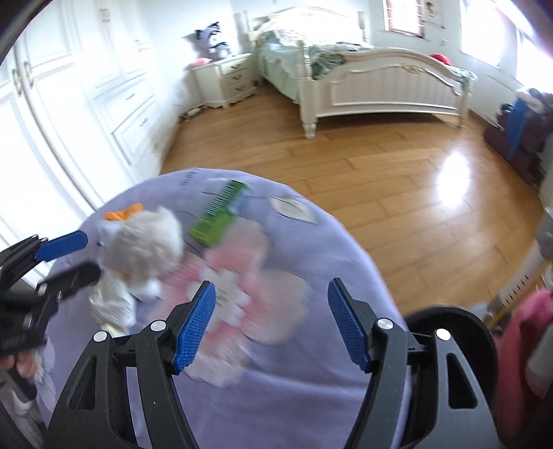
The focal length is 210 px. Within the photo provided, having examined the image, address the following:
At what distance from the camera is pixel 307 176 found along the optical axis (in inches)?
42.98

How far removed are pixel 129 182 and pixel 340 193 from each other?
1109 mm

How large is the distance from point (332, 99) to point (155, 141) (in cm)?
131.3

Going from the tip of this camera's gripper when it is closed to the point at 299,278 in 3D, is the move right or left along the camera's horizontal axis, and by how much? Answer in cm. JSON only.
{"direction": "right", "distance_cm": 2.3}

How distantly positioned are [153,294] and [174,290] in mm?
26

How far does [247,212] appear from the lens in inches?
9.21

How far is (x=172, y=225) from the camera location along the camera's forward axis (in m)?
0.196

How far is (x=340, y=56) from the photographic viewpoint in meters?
0.934

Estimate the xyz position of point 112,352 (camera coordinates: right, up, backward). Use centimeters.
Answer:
(-6.2, -4.8, -5.5)

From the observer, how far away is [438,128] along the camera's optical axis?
1334 mm

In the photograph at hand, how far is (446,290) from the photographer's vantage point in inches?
23.41

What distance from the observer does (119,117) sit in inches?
33.75

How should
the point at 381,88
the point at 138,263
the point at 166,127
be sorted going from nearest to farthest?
the point at 138,263, the point at 381,88, the point at 166,127

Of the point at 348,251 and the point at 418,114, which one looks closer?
the point at 348,251

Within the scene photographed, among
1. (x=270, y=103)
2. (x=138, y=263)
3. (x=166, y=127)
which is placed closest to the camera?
(x=138, y=263)

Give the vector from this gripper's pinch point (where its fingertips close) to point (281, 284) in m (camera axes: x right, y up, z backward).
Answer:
(0.007, -0.010, -0.050)

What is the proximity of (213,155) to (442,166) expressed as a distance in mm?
1591

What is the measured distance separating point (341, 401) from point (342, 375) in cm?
2.1

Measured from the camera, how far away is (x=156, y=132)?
53.43 inches

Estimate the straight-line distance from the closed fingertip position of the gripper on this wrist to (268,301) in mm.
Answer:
50

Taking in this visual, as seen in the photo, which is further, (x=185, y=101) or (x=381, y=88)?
(x=185, y=101)

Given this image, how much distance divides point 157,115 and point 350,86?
1504 mm

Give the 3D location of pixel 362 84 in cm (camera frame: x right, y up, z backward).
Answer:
(61.7, 98.4, -109.1)

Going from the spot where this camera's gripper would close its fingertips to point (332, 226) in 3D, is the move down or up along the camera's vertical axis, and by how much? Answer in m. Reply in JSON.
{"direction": "up", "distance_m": 0.040}

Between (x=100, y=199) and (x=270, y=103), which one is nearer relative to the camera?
(x=100, y=199)

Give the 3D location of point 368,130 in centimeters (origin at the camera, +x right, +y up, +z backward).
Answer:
(72.6, 74.4, -134.5)

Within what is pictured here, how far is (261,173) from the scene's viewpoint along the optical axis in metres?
1.162
